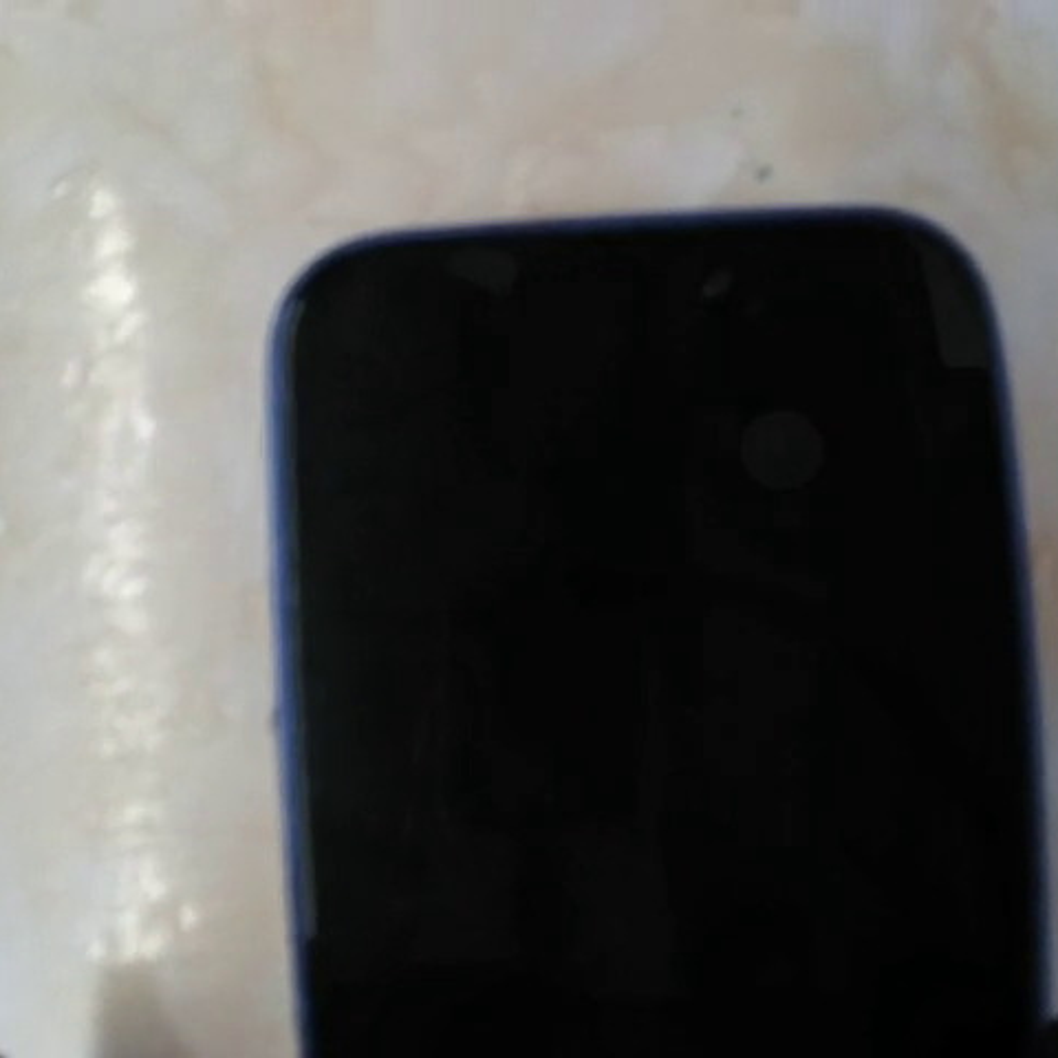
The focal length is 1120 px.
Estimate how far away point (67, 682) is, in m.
0.111
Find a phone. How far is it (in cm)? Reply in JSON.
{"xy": [655, 629], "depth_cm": 10.4}
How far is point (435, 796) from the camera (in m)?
0.103
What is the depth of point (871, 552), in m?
0.104
